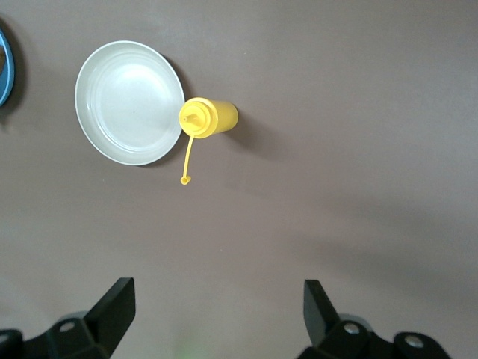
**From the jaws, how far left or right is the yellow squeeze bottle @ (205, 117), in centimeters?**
Probably 2.9 cm left.

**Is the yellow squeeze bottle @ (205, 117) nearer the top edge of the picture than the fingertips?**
Yes.

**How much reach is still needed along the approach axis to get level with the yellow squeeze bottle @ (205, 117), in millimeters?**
Looks like 183 mm.

